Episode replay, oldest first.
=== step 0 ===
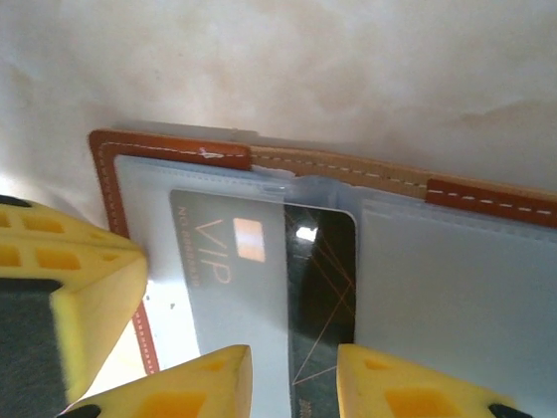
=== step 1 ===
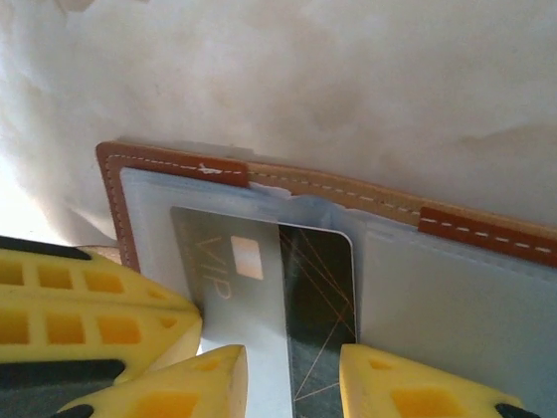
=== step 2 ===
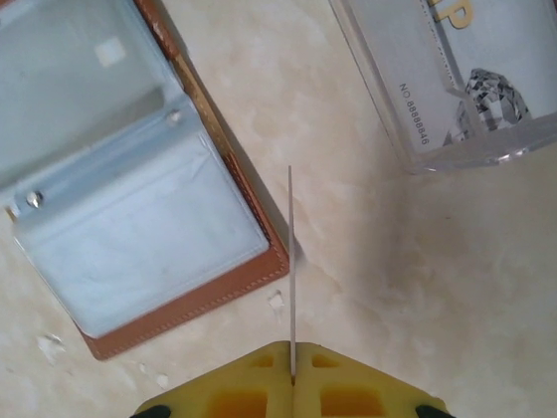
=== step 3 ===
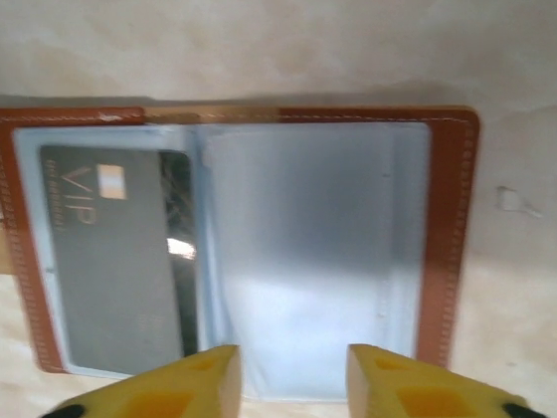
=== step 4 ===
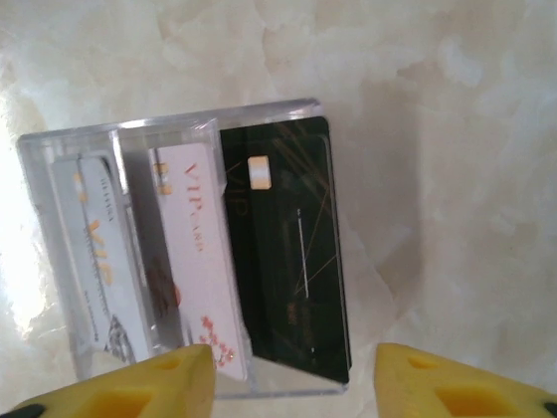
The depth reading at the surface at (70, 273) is 187 millimetres.
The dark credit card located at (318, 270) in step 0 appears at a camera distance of 95 millimetres.
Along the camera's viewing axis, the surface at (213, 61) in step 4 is 174 millimetres out.
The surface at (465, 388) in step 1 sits 67 millimetres from the camera.
